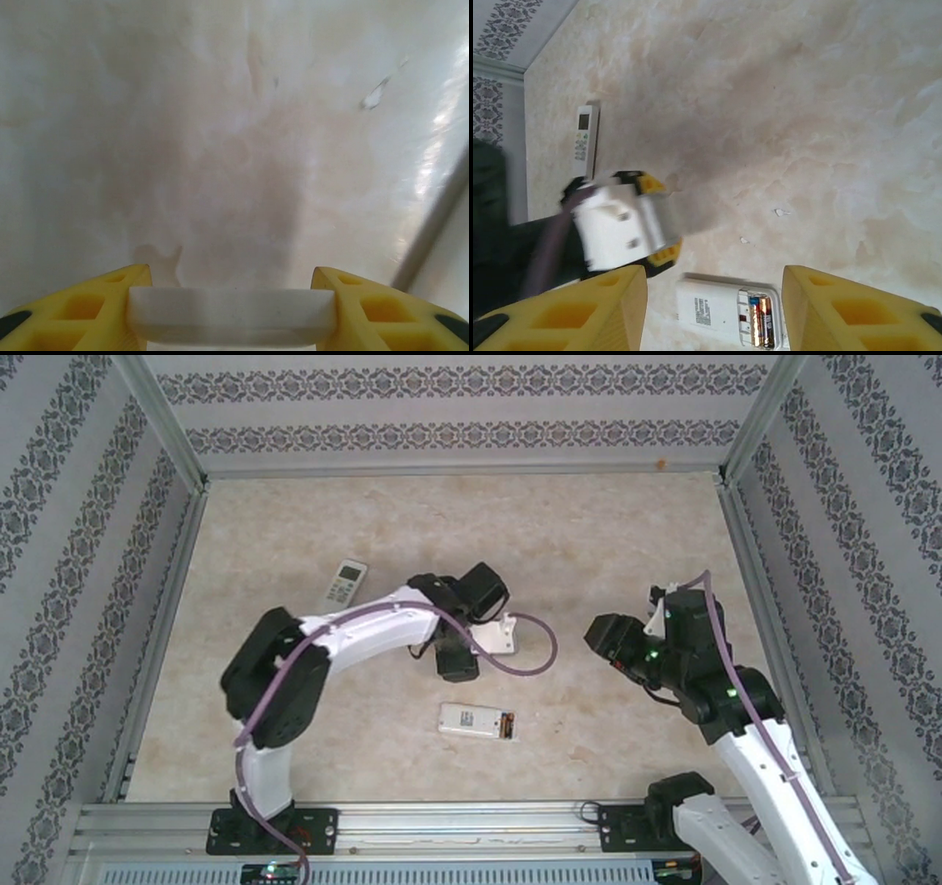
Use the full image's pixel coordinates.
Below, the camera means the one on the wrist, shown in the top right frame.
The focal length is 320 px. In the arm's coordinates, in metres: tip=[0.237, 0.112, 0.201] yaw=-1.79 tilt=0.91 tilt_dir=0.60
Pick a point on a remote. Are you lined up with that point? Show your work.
Remote: pixel (716, 310)
Spot straight below the gripper: (891, 230)
Gap right in the image ~ -0.159 m
Gap up in the image ~ -0.088 m
Image right, in the arm's axes = (cos(yaw), sin(yaw)) = (cos(-1.79), sin(-1.79)) = (-0.217, -0.976)
Image up, in the arm's axes = (-sin(yaw), cos(yaw)) = (0.976, -0.217)
Move = gap right * image right + gap up * image up = -0.159 * (-0.217, -0.976) + (-0.088) * (0.976, -0.217) = (-0.051, 0.174) m
Target = tip + move = (0.237, 0.112) + (-0.051, 0.174) = (0.186, 0.286) m
Length of the move = sqrt((-0.051)**2 + 0.174**2) = 0.181 m
Lined up (within 0.02 m)? 0.181 >= 0.02, so no
